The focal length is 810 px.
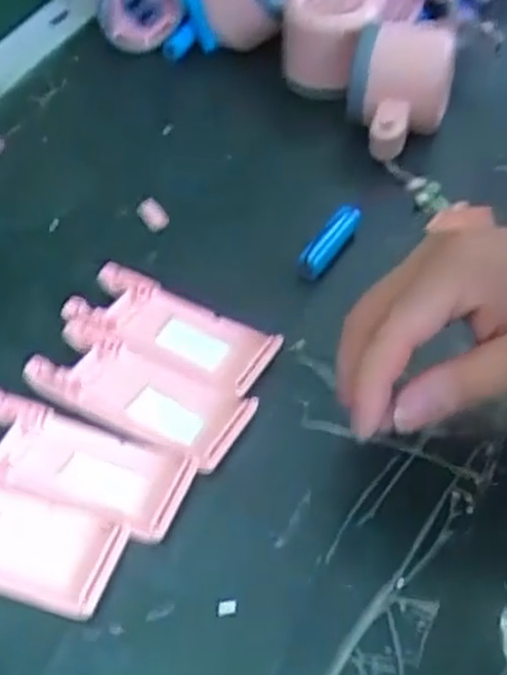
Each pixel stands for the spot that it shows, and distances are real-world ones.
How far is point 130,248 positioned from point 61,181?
80 mm

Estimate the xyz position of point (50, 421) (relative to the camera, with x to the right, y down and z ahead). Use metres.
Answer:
(-0.091, 0.038, 0.359)

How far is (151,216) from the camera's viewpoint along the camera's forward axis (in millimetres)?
462

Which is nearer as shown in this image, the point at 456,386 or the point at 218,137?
the point at 456,386

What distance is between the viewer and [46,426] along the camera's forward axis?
0.359m

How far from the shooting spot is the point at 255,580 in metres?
0.311

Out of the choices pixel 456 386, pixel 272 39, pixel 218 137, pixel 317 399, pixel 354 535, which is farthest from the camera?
pixel 272 39

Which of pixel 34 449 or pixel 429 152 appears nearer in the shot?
pixel 34 449

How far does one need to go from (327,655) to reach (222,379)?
135 mm

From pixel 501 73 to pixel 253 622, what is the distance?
0.393m

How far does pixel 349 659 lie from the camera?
11.39 inches

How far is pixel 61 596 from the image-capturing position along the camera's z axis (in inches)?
11.92

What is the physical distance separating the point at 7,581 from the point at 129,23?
41.8cm

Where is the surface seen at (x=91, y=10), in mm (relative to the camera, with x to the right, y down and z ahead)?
(-118, -236, 599)

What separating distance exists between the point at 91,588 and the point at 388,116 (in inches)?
12.07

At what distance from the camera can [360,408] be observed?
0.297 metres

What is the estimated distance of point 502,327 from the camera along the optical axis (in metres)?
0.289

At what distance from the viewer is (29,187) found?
48.8 cm

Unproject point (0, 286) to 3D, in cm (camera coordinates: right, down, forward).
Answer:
(-13.8, -2.8, 43.8)

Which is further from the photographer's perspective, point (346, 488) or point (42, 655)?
point (346, 488)

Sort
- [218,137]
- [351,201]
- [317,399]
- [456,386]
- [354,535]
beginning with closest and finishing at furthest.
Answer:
[456,386]
[354,535]
[317,399]
[351,201]
[218,137]

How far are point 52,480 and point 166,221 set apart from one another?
179mm

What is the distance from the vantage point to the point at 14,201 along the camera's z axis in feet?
1.596
